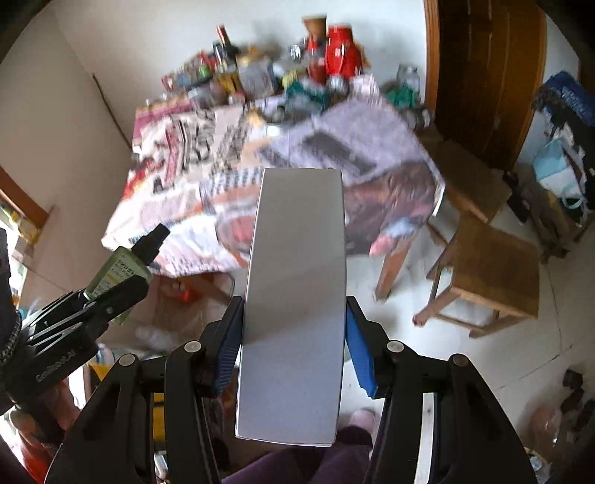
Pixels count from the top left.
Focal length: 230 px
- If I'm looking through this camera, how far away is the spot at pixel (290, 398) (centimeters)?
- 8.7 centimeters.
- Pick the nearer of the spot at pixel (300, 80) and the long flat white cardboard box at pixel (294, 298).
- The long flat white cardboard box at pixel (294, 298).
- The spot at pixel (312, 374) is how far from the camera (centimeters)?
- 9.2 centimeters.
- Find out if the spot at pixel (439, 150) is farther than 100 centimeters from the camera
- No.
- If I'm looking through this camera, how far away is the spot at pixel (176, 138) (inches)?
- 22.0 inches.
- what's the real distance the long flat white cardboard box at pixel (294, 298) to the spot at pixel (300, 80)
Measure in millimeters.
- 544 millimeters.
